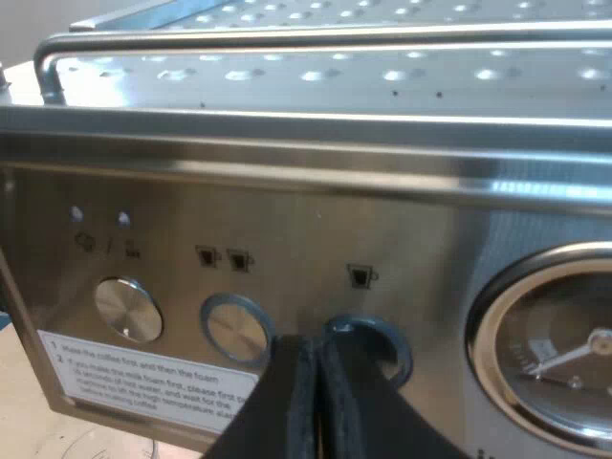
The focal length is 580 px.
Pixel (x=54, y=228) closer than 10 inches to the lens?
yes

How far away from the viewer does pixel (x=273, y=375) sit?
8.9 centimetres

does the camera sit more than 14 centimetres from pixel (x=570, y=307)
no

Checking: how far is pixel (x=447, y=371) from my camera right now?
12.3 centimetres

